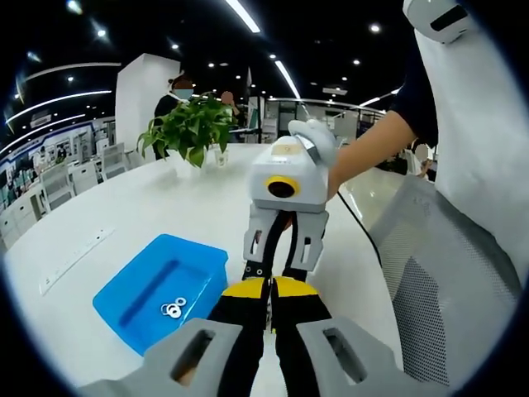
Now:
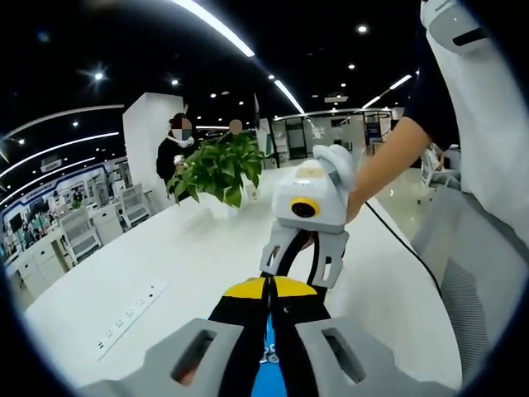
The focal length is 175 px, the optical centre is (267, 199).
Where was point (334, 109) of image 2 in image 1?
[331, 101]
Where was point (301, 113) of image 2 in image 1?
[296, 98]
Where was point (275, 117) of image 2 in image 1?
[270, 97]
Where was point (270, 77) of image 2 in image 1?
[272, 56]
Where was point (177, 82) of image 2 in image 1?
[177, 46]
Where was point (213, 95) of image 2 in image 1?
[211, 65]
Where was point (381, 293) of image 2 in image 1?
[317, 273]
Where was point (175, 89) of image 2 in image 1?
[174, 54]
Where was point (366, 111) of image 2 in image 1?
[363, 109]
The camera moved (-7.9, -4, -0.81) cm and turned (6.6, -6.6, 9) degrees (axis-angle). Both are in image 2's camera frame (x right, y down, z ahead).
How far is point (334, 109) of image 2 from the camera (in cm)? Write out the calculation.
In image 1: (331, 101)
Lens distortion: too large to triangulate
Depth ≈ 486.8 cm
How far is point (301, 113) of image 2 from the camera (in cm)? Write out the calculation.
In image 1: (296, 98)
Lens distortion: too large to triangulate
Depth ≈ 501.7 cm
